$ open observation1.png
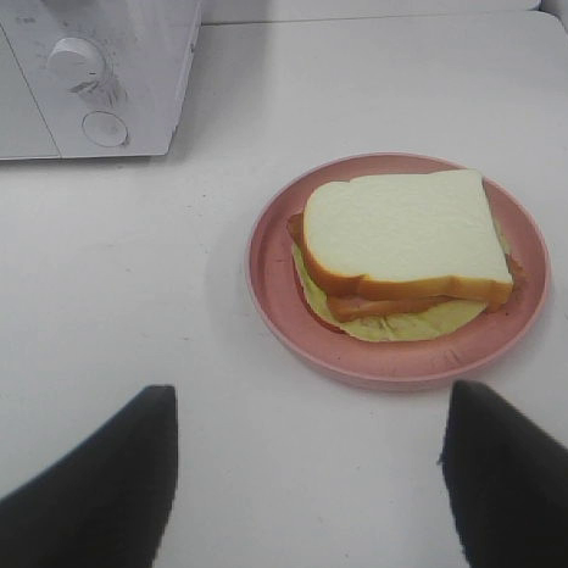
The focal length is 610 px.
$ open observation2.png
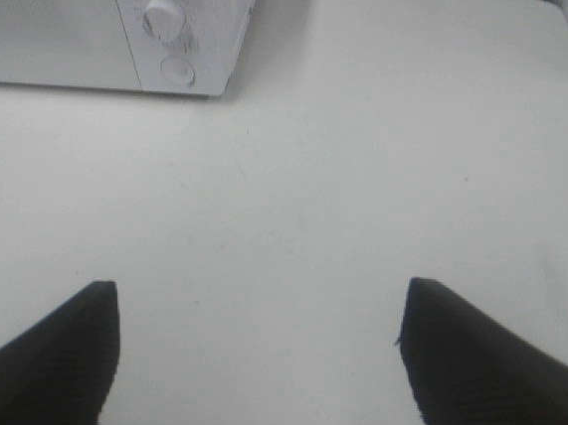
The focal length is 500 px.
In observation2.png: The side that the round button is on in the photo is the left.
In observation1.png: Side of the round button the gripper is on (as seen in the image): right
